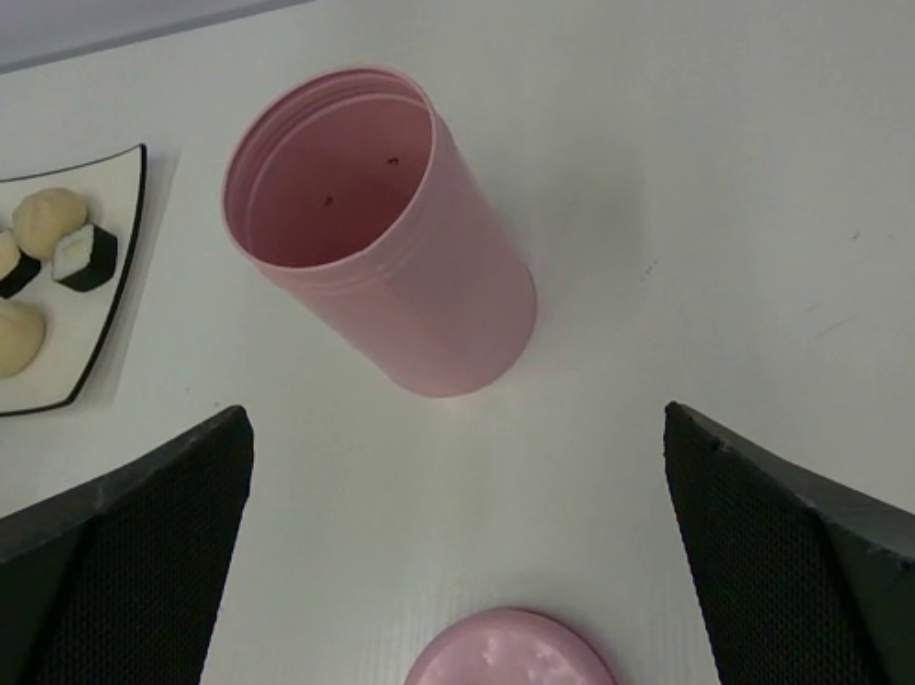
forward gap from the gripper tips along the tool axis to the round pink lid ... 0.4 inches
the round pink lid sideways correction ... right 1.0 inches
